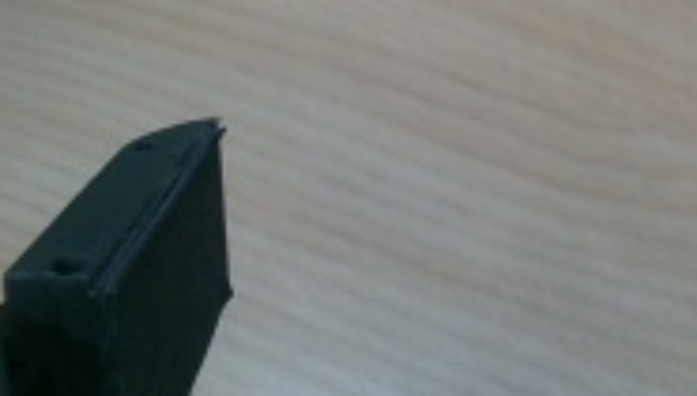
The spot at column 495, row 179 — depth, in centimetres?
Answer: approximately 17.8 centimetres
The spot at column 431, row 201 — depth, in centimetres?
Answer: approximately 17.5 centimetres
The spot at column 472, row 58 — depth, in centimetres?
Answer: approximately 19.7 centimetres
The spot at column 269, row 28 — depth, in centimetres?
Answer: approximately 20.4 centimetres
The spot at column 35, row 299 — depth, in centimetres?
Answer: approximately 7.0 centimetres
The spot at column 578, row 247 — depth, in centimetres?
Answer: approximately 16.8 centimetres
